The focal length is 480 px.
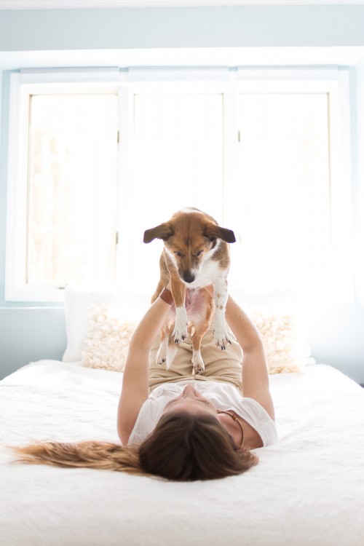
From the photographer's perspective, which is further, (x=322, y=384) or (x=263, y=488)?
(x=322, y=384)

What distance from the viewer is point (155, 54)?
120 inches

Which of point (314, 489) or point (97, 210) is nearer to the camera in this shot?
point (314, 489)

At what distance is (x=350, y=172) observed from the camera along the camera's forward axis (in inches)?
125

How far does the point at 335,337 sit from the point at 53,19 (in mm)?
2639

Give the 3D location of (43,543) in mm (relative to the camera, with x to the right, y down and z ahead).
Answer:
(-236, 461, 826)

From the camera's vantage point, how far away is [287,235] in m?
3.29

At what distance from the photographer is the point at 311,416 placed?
1.59 meters

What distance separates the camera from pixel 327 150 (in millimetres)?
3307

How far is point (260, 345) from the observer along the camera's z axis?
1.45 metres

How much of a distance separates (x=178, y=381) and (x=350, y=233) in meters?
1.91

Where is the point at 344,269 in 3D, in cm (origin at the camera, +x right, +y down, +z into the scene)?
(106, -2, 316)

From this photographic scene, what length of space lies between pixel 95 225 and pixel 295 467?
2505mm

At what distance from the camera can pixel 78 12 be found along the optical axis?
119 inches

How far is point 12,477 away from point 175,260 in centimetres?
61

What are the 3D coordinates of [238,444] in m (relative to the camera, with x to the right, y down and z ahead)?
(0.15, 0.45, 1.26)

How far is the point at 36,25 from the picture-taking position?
3.04 metres

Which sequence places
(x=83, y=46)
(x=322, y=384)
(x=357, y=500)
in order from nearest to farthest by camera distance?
(x=357, y=500) < (x=322, y=384) < (x=83, y=46)

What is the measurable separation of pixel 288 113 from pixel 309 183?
0.50 m

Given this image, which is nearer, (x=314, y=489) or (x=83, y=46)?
(x=314, y=489)

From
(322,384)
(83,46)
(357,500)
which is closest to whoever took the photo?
(357,500)

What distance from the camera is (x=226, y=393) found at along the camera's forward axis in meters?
1.41

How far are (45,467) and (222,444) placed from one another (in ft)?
1.35
